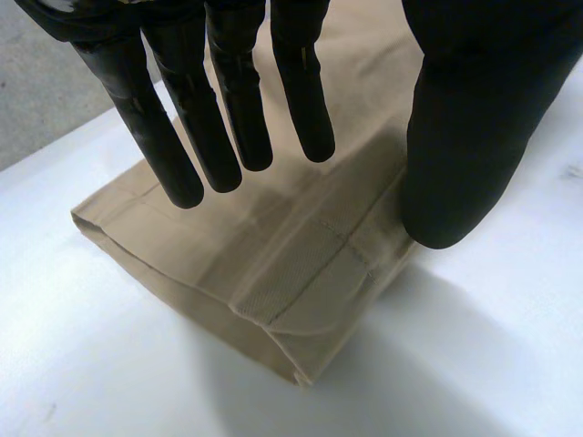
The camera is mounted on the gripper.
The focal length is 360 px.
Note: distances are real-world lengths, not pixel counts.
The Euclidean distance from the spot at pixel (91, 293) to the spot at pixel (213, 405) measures 12 cm.
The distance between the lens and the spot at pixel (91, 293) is 20 cm.
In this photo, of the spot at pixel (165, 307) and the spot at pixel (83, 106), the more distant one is the spot at pixel (83, 106).
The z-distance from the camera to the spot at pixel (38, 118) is 57 cm.
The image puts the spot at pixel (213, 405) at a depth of 13 cm.
